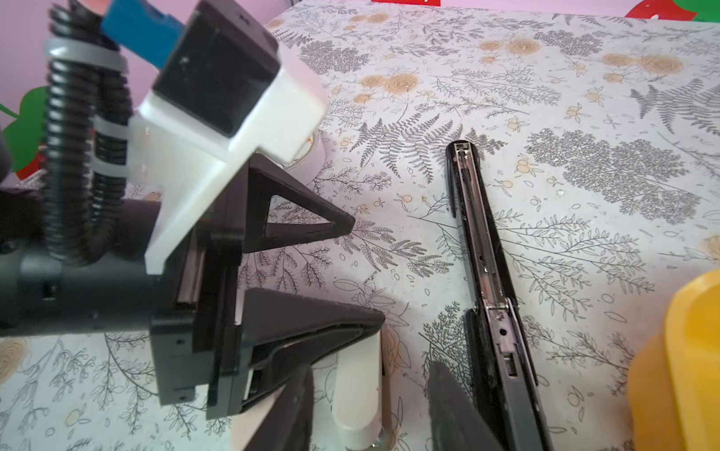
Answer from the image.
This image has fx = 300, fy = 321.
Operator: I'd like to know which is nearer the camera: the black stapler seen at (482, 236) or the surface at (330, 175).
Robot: It's the black stapler seen at (482, 236).
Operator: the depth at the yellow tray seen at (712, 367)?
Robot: Roughly 16.1 centimeters from the viewpoint.
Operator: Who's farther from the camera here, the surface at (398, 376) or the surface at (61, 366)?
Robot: It would be the surface at (61, 366).
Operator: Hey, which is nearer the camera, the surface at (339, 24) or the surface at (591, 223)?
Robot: The surface at (591, 223) is closer to the camera.
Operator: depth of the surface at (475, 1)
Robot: 50.4 centimeters from the camera.
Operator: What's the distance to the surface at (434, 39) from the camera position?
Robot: About 44.1 centimeters from the camera.
